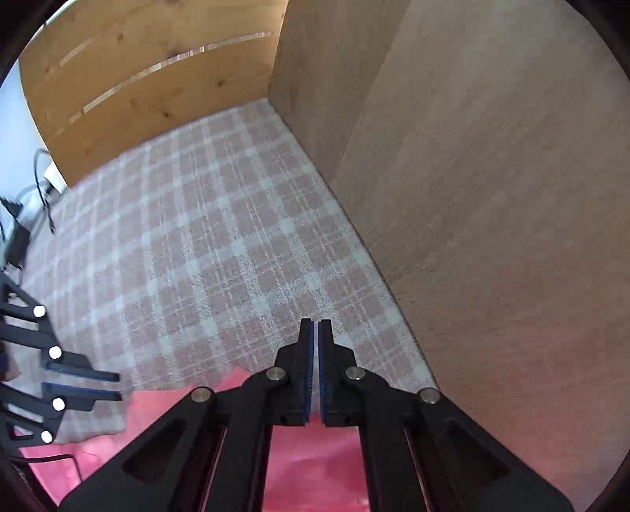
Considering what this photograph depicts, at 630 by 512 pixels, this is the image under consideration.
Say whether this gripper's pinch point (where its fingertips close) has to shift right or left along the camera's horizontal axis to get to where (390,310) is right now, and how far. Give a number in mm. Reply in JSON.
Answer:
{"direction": "right", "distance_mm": 59}

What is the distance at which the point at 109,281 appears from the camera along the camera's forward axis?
0.191 m

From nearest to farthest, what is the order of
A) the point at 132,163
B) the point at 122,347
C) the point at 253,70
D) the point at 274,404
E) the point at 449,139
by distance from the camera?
the point at 274,404 → the point at 449,139 → the point at 122,347 → the point at 253,70 → the point at 132,163

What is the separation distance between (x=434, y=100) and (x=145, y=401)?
0.297 m

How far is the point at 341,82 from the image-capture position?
15.2 cm

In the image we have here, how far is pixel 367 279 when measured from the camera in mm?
200

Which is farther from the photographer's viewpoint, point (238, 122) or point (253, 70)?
point (238, 122)

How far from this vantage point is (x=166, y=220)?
8.61 inches

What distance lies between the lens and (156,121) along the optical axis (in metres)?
0.219

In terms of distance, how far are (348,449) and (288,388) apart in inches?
5.33

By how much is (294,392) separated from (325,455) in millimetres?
135

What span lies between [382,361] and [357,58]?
230 mm

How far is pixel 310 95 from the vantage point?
0.640 feet

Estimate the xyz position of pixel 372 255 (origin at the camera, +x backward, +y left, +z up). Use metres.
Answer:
(-0.203, -0.048, 0.006)

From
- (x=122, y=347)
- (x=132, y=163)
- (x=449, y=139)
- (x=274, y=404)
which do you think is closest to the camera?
(x=274, y=404)

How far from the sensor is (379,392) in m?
0.065

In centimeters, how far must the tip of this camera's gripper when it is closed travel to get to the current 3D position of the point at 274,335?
6.5

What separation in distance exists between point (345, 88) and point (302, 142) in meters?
0.102

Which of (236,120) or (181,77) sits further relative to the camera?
(236,120)

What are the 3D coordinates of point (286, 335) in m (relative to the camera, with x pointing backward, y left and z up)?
(-0.181, 0.024, -0.057)

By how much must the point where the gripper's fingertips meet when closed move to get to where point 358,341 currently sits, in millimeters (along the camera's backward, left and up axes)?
(-51, -32, -25)

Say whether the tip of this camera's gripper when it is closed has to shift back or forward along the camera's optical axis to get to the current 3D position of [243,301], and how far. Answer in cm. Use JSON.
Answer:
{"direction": "forward", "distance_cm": 6.2}

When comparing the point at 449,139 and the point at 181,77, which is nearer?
the point at 449,139

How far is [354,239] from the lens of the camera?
0.697 ft

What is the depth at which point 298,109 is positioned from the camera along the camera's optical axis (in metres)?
0.226

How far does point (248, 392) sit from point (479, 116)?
0.476 ft

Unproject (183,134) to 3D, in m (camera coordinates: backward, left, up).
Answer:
(-0.271, 0.190, 0.182)
